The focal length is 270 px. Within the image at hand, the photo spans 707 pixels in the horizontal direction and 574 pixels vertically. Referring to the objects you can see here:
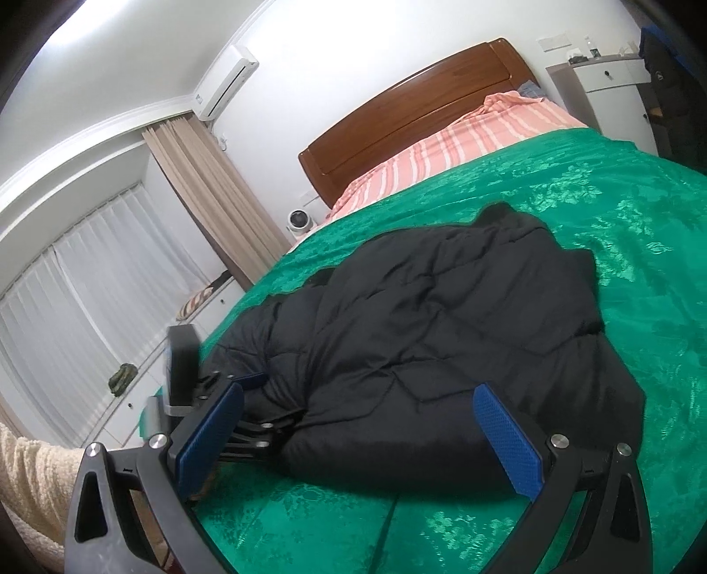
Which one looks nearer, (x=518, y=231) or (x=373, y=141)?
(x=518, y=231)

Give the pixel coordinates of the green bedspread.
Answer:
(617, 212)

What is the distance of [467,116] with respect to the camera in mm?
1160

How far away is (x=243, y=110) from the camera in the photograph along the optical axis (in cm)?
198.6

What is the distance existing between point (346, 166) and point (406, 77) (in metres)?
0.797

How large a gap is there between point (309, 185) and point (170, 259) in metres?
1.789

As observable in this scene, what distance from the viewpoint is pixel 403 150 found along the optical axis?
1.452 meters

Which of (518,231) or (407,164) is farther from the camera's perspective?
(407,164)

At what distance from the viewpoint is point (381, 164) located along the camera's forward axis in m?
1.548

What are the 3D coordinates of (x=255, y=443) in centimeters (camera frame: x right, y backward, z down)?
(-8.3, -19.2, 11.8)

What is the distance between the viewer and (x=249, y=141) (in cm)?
216.4

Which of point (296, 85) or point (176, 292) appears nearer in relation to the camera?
point (296, 85)

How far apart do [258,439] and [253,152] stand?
270.2cm

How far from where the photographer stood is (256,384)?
242 millimetres

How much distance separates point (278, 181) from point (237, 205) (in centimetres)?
51.2

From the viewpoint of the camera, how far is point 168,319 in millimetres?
2401

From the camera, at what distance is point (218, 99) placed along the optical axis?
73.74 inches

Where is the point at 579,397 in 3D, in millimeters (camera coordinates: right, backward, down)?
(102, -86, 44)
